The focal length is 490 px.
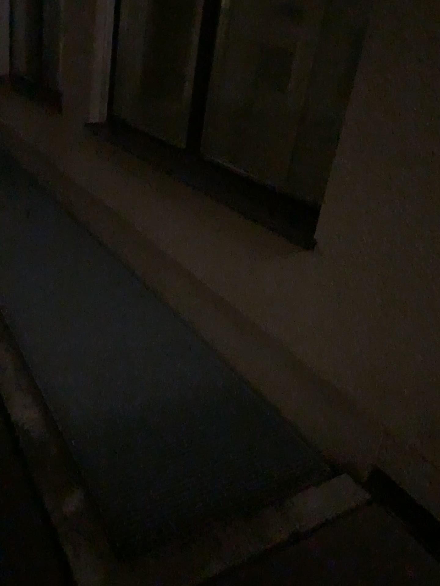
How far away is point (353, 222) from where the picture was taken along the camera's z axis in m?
1.82

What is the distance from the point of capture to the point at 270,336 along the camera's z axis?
7.52ft

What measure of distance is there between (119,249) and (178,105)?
1254mm

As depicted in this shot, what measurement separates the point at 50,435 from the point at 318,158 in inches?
76.4

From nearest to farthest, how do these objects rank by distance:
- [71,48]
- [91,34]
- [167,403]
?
[167,403] < [91,34] < [71,48]

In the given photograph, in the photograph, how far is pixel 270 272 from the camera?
2.25 meters

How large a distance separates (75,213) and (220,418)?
274 cm

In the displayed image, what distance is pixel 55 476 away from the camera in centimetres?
171

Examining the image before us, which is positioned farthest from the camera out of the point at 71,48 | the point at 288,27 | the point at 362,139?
the point at 71,48

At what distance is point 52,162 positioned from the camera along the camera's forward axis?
478cm

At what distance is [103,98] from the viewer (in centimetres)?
380

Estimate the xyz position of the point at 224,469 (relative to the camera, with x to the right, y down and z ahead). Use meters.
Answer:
(0.02, 0.70, 1.88)

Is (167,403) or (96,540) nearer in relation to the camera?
(96,540)

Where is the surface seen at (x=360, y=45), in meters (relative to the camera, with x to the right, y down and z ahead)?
(0.69, -1.18, 2.39)

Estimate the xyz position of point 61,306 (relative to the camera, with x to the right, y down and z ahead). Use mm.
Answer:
(-900, 115, 2797)

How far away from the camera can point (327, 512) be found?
1.76 metres

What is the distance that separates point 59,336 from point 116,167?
149cm

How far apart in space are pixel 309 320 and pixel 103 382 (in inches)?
38.4

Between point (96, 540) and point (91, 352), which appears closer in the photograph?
point (96, 540)

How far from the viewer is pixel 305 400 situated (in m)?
2.14

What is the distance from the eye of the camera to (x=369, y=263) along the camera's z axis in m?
1.78

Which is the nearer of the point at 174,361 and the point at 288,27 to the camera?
the point at 174,361

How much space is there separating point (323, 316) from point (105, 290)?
1.56 meters
